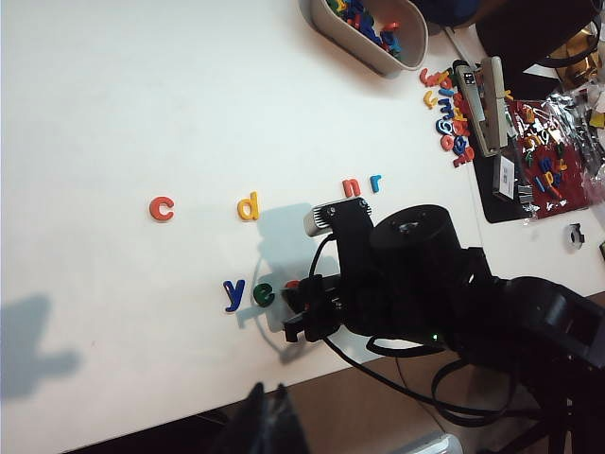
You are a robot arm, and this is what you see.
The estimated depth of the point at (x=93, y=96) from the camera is 41.5 cm.
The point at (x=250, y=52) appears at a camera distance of 52.0 cm.
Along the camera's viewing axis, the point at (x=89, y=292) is 38.4 cm out.
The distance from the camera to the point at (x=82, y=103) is 40.9 cm.
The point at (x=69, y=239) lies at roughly 38.3 cm from the camera.
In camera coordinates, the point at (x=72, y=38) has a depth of 41.4 cm.
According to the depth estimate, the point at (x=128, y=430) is 38.1 cm from the camera.
